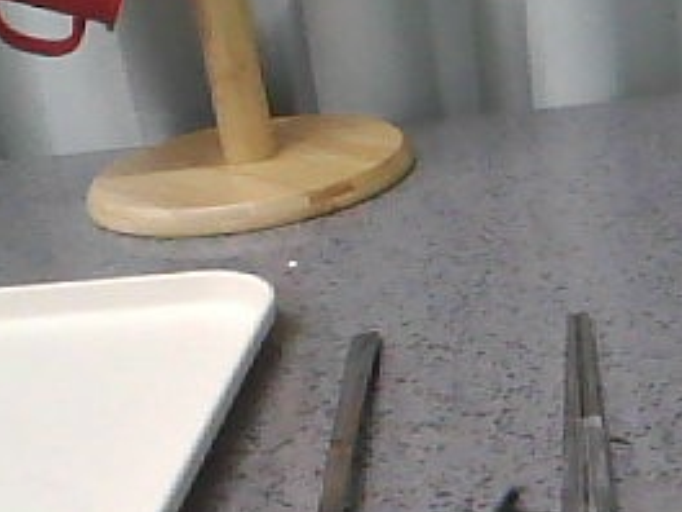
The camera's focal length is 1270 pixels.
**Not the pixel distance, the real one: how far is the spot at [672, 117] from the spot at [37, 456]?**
Around 35.9 cm

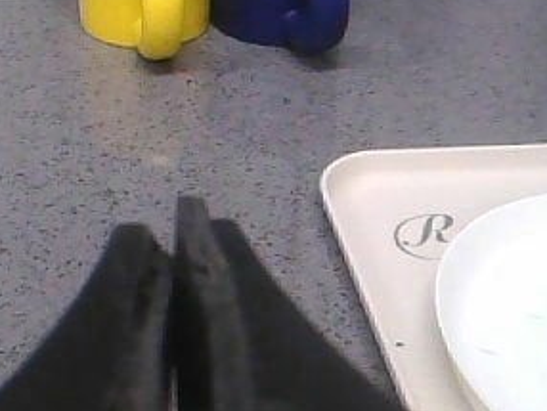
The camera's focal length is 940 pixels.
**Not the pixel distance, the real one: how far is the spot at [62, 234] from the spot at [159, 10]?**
Around 16.8 cm

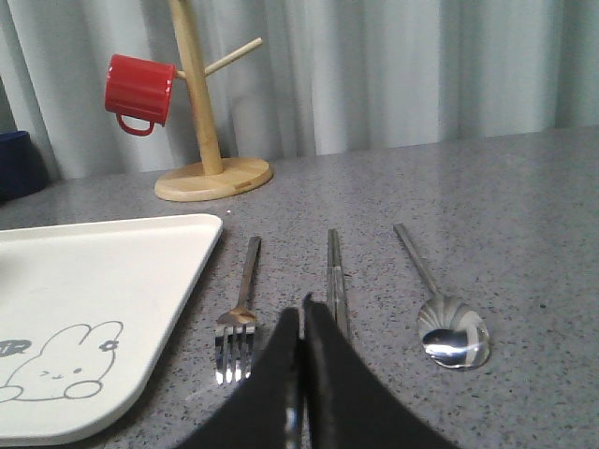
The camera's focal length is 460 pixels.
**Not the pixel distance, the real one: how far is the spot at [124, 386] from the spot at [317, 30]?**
Around 49.6 cm

